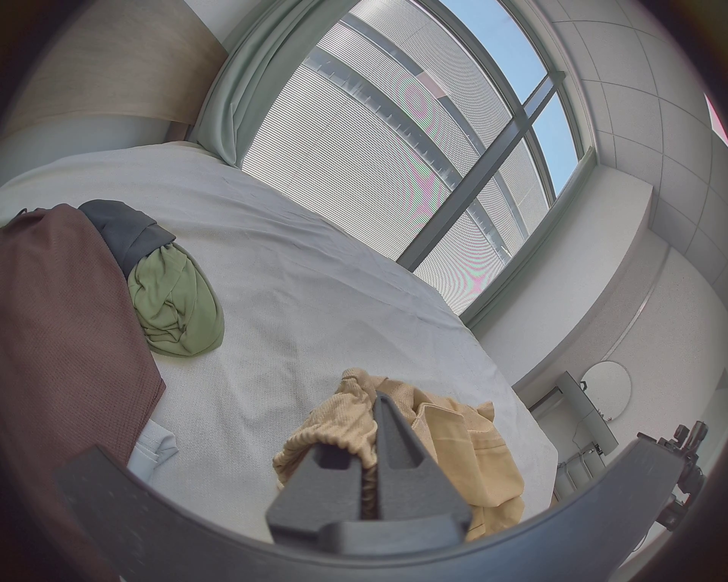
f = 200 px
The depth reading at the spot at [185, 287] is seven inches.
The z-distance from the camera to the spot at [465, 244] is fifty-nine inches.
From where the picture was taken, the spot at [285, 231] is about twenty-one inches away.
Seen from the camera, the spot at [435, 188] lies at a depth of forty-nine inches.
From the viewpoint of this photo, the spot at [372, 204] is forty-seven inches away.
